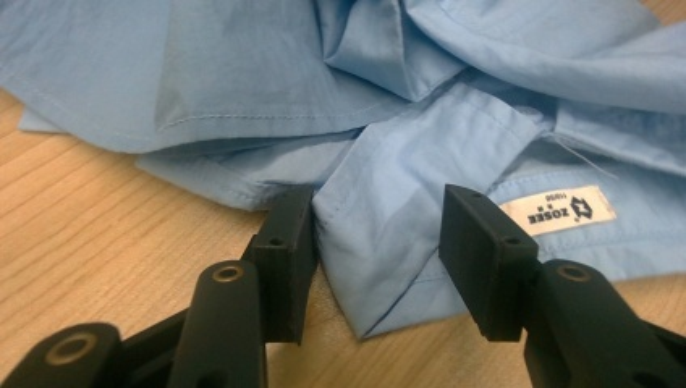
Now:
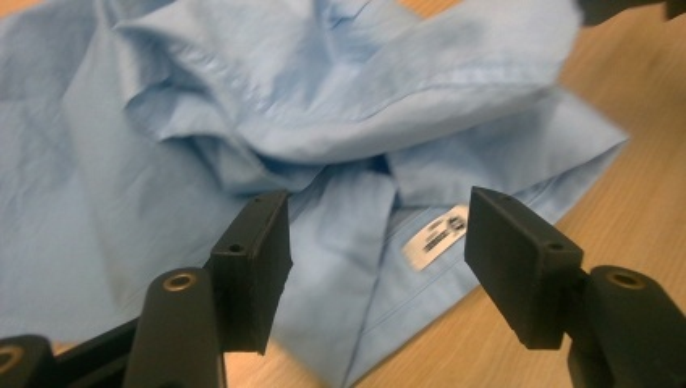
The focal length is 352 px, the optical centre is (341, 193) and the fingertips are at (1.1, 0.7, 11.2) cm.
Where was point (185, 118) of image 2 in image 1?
out of view
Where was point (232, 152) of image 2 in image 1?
[379, 12]
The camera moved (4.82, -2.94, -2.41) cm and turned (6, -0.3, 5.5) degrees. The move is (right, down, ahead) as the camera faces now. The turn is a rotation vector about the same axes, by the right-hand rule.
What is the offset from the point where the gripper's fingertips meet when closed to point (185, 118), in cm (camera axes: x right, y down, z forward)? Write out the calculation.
In image 1: out of view, so can't triangulate
Depth ≈ 13.0 cm
Right of the camera = (x − centre x) × depth ÷ focal length = (185 − 341) × 13.0 ÷ 352 = -5.8 cm
Down from the camera = (y − centre y) × depth ÷ focal length = (118 − 193) × 13.0 ÷ 352 = -2.8 cm
From the fingertips = (right, down, depth) − fingertips = (-5.8, -2.8, 13.0) − (1.1, 0.7, 11.2) = (-6.9, -3.5, 1.8) cm
Would closing now pinch that exact spot? no
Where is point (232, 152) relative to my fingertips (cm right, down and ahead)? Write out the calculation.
In image 1: (379, 12)
Lens distortion: small
With the camera's turn undone = (379, 12) rotated by (-6, 0.3, -5.5) degrees = (364, 54)
Shift in x = 364 − 232 = 132 px
Pixels from centre = 364 − 341 = 23 px
Depth = (focal length × move right − pixels from centre × move ahead) ÷ shift = (352 × 4.82 − 23 × (-2.41)) ÷ 132 = (1696.64 − (-55.43)) ÷ 132 = 1752.07 ÷ 132 = 13.3 cm
Right of the camera = (x − centre x) × depth ÷ focal length = (232 − 341) × 13.3 ÷ 352 = -4.1 cm
Down from the camera = (y − centre y) × depth ÷ focal length = (152 − 193) × 13.3 ÷ 352 = -1.5 cm
From the fingertips = (right, down, depth) − fingertips = (-4.1, -1.5, 13.3) − (1.1, 0.7, 11.2) = (-5.2, -2.2, 2.1) cm
Would closing now pinch that exact spot? no
